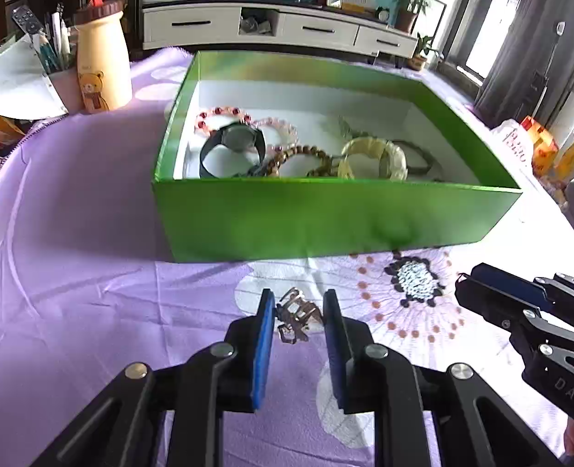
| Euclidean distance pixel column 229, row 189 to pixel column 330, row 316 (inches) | 2.9 |
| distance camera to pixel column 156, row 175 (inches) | 4.9 |
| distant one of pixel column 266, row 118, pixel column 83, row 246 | pixel column 266, row 118 |
